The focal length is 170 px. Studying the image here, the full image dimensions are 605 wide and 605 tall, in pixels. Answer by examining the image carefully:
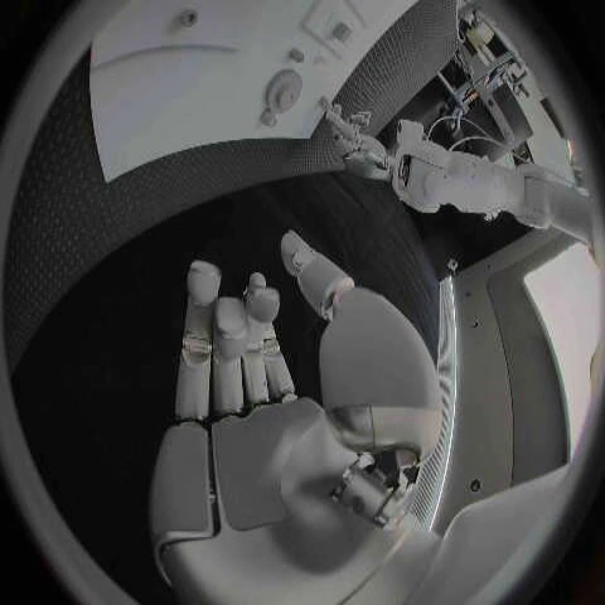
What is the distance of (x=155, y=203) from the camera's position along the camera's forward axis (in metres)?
0.193

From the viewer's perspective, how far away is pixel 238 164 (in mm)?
276

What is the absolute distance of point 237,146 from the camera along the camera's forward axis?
0.237 meters

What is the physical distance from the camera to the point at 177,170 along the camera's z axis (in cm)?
18.5

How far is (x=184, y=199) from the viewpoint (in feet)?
0.788

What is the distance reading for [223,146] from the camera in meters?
0.217

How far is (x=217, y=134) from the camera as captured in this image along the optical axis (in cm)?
18.3

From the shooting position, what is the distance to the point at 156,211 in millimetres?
205
